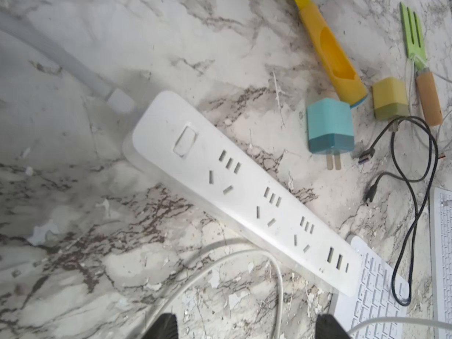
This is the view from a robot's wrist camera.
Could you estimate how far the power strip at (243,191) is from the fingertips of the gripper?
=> 0.08m
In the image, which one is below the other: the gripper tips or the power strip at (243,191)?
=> the gripper tips
